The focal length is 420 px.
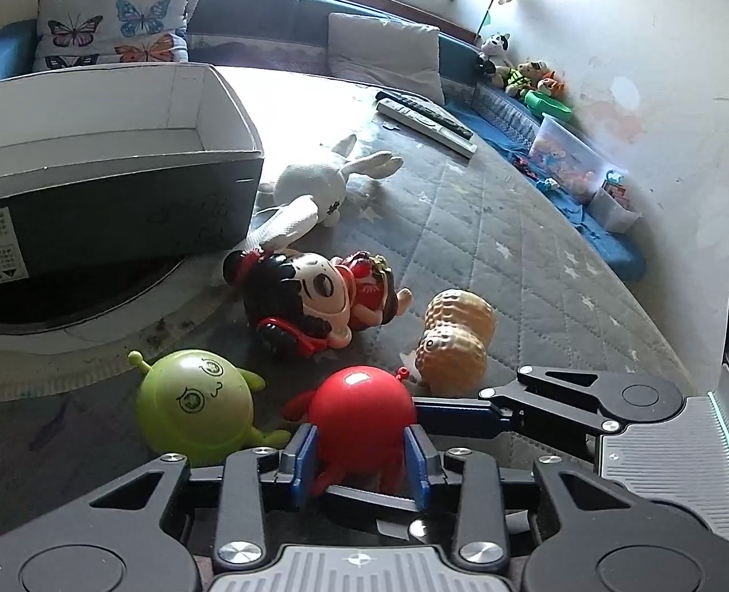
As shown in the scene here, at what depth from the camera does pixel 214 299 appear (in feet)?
0.769

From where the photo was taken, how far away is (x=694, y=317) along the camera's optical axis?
4.853 feet

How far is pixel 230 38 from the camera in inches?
59.35

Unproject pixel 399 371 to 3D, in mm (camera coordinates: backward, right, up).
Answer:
(-243, 20, -45)

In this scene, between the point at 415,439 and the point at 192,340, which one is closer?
the point at 415,439

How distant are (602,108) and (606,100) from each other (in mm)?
50

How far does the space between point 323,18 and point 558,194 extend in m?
1.354

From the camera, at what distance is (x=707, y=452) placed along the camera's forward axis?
0.365 ft

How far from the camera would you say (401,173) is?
17.46 inches

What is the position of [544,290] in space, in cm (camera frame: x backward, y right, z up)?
(-38.6, 17.8, 0.8)

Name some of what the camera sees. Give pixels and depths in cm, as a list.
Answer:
- white plush rabbit (314, 188): 27.7 cm
- round red toy (363, 417): 16.2 cm
- green alien toy (193, 401): 13.8 cm
- round white mat (53, 338): 17.9 cm
- open cardboard box (79, 177): 16.2 cm
- peanut toy (453, 341): 22.9 cm

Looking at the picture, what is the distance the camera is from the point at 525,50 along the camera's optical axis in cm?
205.7

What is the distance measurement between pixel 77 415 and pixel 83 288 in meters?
0.086

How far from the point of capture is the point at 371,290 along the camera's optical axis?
0.227 meters

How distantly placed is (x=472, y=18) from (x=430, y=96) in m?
1.107

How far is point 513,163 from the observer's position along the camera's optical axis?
65.78 inches

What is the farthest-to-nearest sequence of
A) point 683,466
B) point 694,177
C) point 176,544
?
point 694,177
point 683,466
point 176,544

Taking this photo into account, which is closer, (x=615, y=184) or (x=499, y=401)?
(x=499, y=401)
